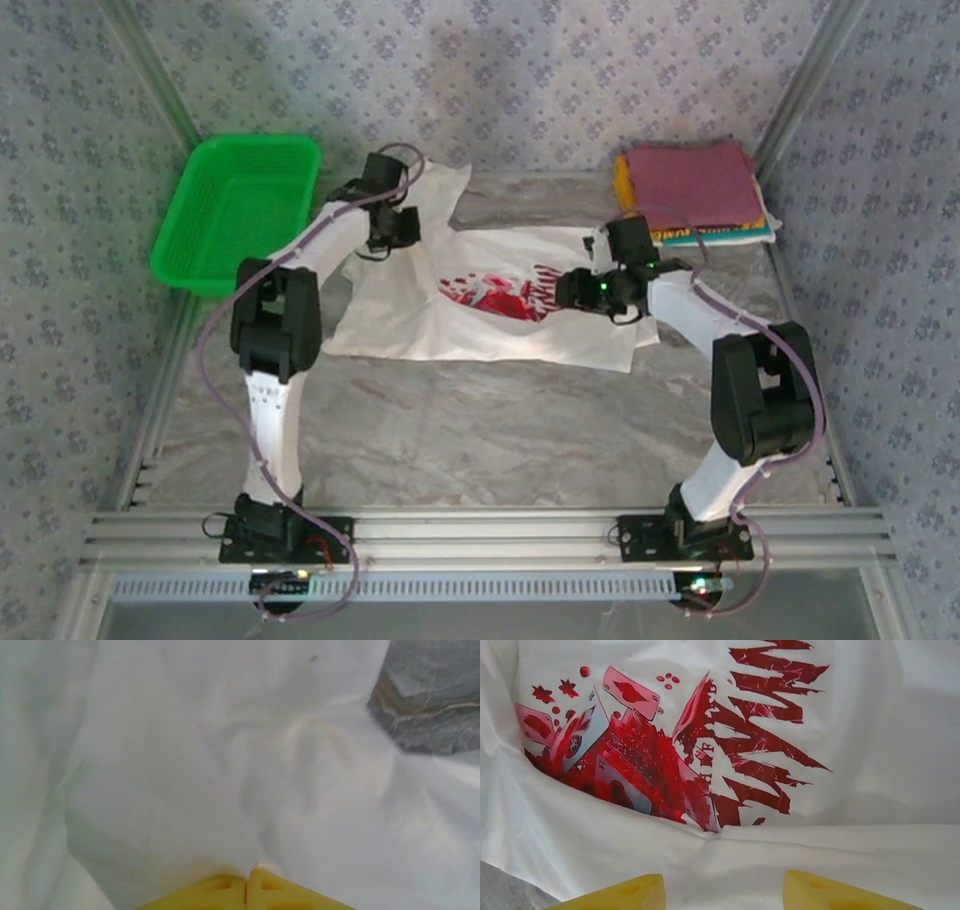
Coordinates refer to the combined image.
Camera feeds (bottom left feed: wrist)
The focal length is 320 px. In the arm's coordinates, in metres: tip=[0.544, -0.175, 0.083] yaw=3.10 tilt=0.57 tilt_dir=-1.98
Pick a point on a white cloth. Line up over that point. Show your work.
White cloth: at (221, 737)
Going straight down, the gripper lands at: (218, 853)
Offset right in the picture ≈ 0.002 m
Offset up in the picture ≈ 0.054 m
Picture right, in the arm's axes = (cos(yaw), sin(yaw)) = (cos(3.10), sin(3.10)) = (-0.999, 0.042)
Picture up, in the arm's axes = (-sin(yaw), cos(yaw)) = (-0.042, -0.999)
Move = offset right * picture right + offset up * picture up = 0.002 * (-0.999, 0.042) + 0.054 * (-0.042, -0.999) = (-0.004, -0.054) m
Target = tip + move = (0.544, -0.175) + (-0.004, -0.054) = (0.540, -0.229) m
Length of the move = sqrt((-0.004)^2 + (-0.054)^2) = 0.054 m
Lined up before the move (within 0.02 m)? 0.054 >= 0.02, so no
